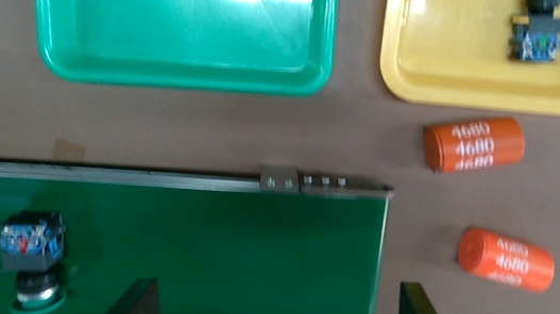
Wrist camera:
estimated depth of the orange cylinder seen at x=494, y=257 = 40 centimetres
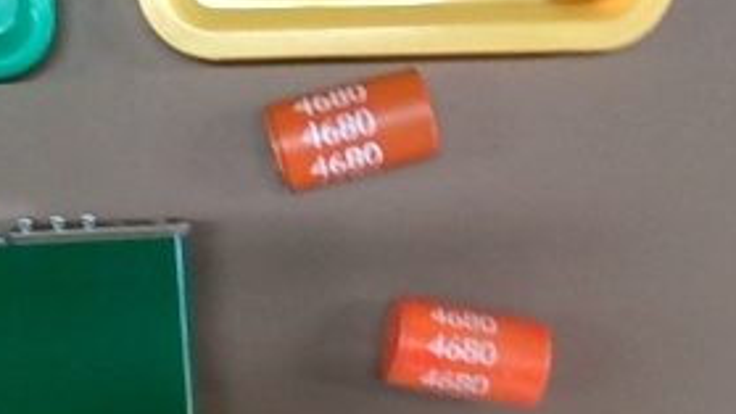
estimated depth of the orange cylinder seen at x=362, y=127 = 50 centimetres
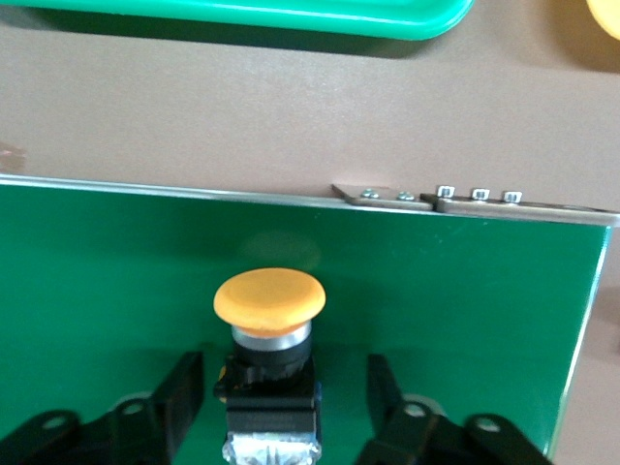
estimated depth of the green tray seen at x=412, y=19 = 17 centimetres
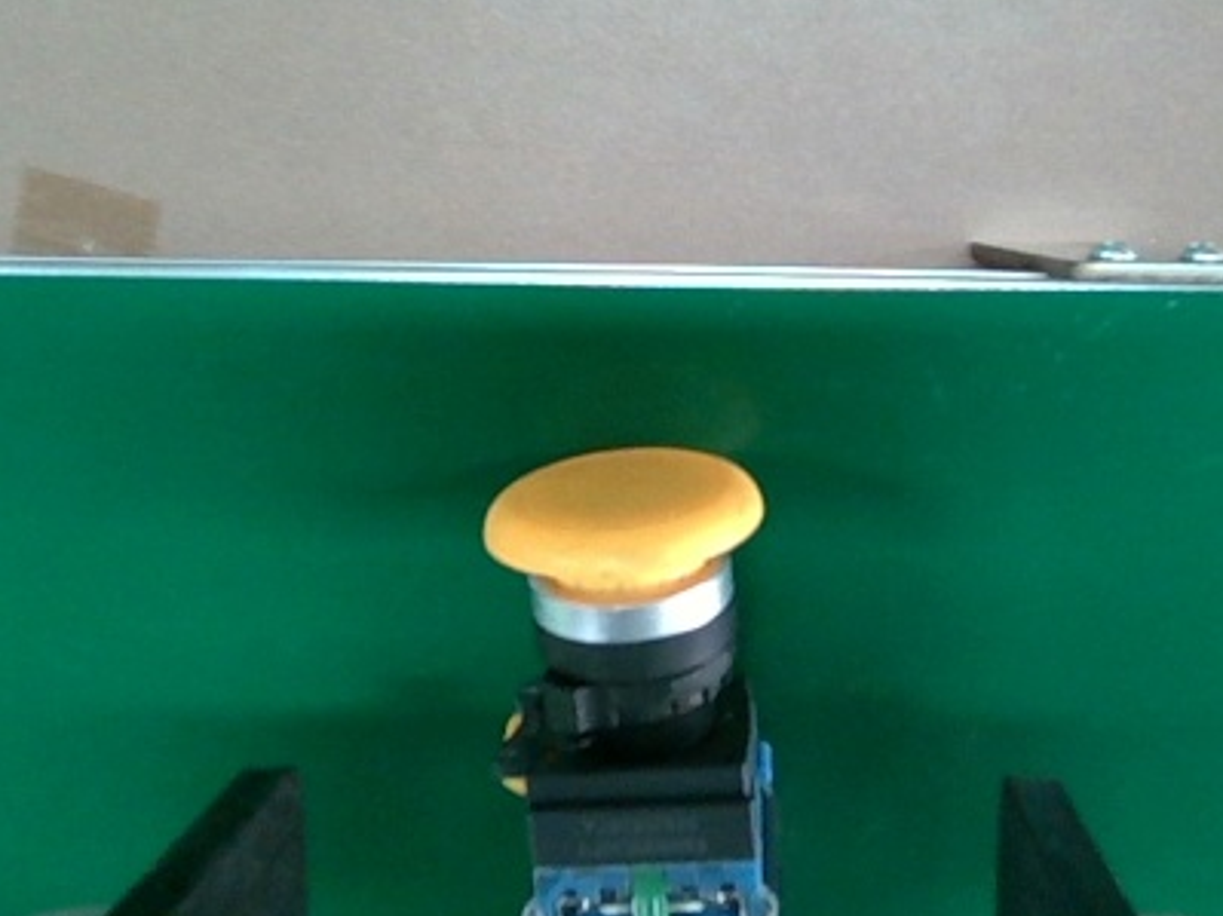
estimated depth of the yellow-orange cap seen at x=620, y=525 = 17 centimetres
